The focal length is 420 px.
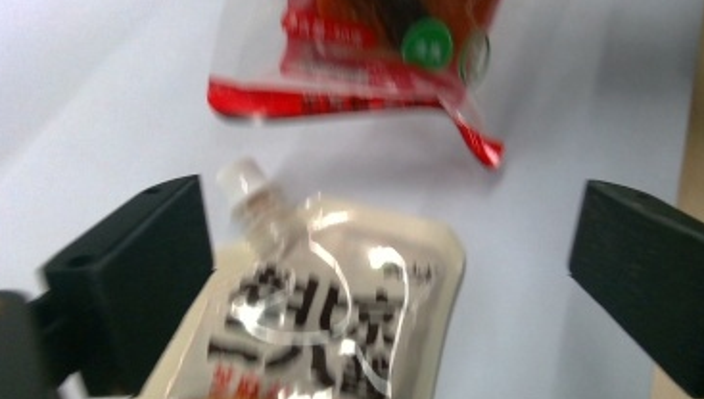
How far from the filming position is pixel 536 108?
0.198m

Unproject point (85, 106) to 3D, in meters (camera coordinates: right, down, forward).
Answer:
(-0.136, -0.048, 0.216)

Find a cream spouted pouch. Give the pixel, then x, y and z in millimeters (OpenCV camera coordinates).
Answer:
[340, 330], at (-4, 42, 134)

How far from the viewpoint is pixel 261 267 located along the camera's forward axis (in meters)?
0.148

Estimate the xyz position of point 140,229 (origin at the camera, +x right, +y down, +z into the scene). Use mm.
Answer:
(-37, 5, 73)

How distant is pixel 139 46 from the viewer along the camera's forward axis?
0.774ft

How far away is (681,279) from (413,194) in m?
0.117

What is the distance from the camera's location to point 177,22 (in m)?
0.244

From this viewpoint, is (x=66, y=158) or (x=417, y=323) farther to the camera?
(x=66, y=158)

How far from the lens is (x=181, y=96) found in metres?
0.215

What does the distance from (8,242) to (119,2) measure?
15.9cm

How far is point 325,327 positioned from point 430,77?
97 millimetres

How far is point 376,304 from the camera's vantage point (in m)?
0.138

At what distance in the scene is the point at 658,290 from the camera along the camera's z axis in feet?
0.231

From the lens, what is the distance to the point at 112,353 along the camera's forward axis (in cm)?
6.6

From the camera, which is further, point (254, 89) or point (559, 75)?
point (559, 75)

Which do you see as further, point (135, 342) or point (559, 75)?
point (559, 75)

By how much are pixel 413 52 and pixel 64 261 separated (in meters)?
0.127
